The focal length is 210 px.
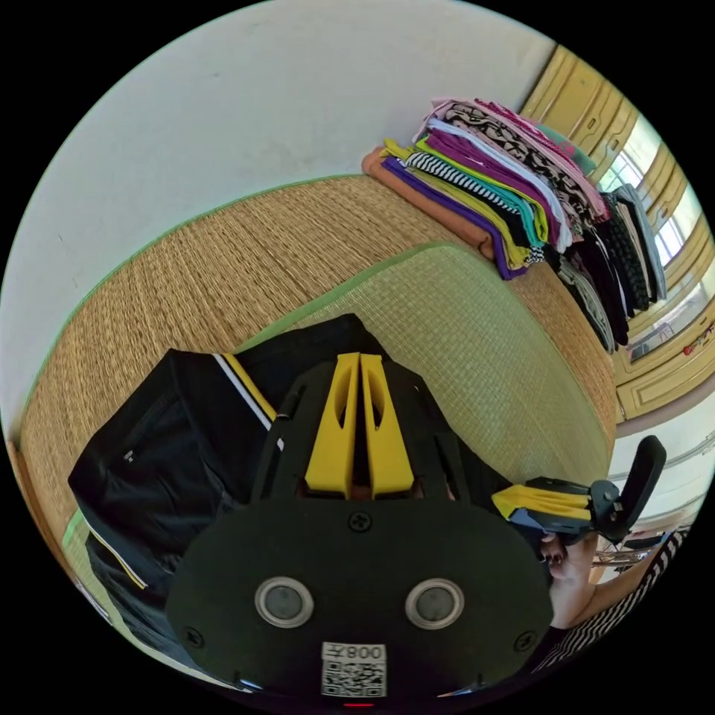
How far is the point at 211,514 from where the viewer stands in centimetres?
10.5

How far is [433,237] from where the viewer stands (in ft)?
0.99

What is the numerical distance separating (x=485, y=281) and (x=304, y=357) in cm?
30.6

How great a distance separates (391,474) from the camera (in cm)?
6.4

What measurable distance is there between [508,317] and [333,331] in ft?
0.90

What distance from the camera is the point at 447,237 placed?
0.31 metres

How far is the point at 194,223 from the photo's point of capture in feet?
0.65

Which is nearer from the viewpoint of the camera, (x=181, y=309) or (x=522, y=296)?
(x=181, y=309)

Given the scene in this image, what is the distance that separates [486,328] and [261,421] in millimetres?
279

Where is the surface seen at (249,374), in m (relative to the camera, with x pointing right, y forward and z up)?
(-0.088, 0.154, -0.007)

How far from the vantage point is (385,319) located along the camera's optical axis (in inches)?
8.25

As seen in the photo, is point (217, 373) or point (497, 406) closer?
point (217, 373)

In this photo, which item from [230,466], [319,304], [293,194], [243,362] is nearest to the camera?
[230,466]

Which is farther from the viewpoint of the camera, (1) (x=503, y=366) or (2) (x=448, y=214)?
(2) (x=448, y=214)

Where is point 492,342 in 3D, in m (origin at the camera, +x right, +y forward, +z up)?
(0.173, 0.242, 0.030)

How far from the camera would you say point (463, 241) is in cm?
32.4

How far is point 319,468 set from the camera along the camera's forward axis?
65 millimetres

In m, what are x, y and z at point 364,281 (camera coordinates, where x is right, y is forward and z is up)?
(0.005, 0.221, 0.091)

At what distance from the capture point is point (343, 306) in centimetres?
20.3

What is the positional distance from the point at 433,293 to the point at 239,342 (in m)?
0.22

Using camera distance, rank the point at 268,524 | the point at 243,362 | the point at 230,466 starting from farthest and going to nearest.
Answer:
1. the point at 243,362
2. the point at 230,466
3. the point at 268,524

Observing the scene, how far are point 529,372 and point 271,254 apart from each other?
373 mm

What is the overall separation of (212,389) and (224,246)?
17.8 centimetres
